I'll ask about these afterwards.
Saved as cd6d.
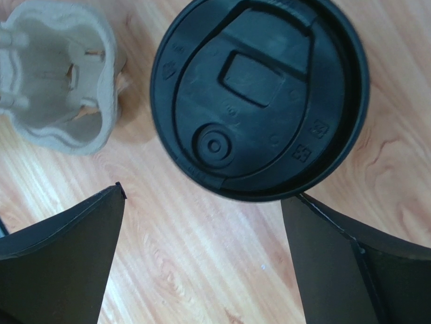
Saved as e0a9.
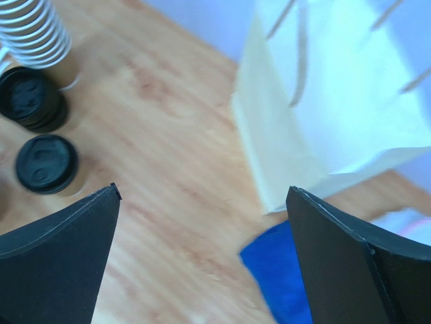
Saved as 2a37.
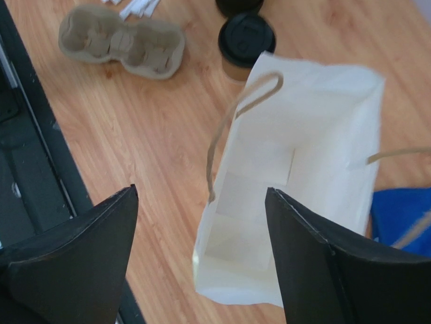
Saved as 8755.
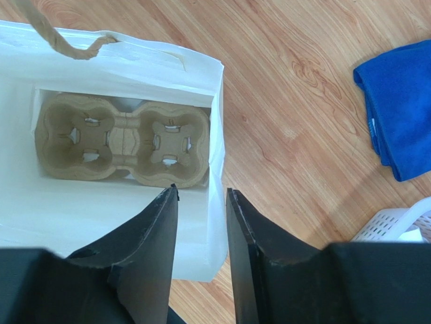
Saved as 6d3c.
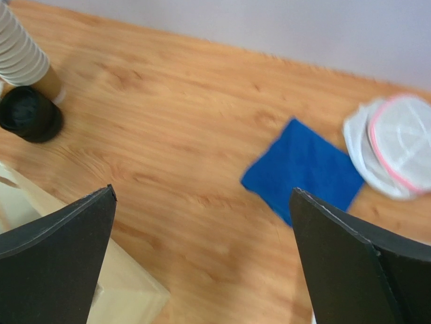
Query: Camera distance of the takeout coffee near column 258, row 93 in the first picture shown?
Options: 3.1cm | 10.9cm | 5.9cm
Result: 10.9cm
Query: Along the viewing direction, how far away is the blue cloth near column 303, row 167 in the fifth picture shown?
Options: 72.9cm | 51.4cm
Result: 51.4cm
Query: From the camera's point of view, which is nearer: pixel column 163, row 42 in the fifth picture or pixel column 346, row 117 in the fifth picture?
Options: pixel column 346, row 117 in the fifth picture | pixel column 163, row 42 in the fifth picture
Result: pixel column 346, row 117 in the fifth picture
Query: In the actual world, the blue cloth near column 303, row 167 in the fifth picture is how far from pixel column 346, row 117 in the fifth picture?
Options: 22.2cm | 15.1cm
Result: 15.1cm
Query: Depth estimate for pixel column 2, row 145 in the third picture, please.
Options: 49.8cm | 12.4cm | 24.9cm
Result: 49.8cm
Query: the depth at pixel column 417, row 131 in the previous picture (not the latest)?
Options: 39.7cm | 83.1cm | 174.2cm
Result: 39.7cm
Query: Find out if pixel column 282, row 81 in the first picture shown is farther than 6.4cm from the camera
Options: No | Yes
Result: Yes
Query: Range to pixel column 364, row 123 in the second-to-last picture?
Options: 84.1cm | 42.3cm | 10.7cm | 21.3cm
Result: 42.3cm
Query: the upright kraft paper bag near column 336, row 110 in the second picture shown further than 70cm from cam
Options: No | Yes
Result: No
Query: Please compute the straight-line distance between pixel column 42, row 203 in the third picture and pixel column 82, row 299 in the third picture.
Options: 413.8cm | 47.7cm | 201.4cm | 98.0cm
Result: 47.7cm
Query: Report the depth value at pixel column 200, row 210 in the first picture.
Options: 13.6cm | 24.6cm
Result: 24.6cm
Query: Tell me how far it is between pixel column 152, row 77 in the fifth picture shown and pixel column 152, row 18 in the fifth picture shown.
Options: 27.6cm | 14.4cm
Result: 14.4cm
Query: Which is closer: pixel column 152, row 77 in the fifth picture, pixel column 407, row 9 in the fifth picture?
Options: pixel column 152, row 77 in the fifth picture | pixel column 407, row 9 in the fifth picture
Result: pixel column 407, row 9 in the fifth picture
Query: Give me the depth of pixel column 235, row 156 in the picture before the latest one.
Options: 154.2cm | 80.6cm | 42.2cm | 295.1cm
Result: 42.2cm
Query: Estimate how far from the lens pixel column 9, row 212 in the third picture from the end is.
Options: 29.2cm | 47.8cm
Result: 47.8cm
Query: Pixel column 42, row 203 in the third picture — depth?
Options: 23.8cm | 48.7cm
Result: 48.7cm
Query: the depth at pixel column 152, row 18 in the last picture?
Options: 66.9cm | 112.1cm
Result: 66.9cm
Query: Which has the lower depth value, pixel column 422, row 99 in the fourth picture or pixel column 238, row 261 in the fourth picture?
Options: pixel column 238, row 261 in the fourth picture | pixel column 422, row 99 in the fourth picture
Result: pixel column 238, row 261 in the fourth picture
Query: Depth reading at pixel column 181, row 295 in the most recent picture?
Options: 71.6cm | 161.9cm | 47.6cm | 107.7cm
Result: 47.6cm
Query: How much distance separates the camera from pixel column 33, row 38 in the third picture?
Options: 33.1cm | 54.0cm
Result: 54.0cm
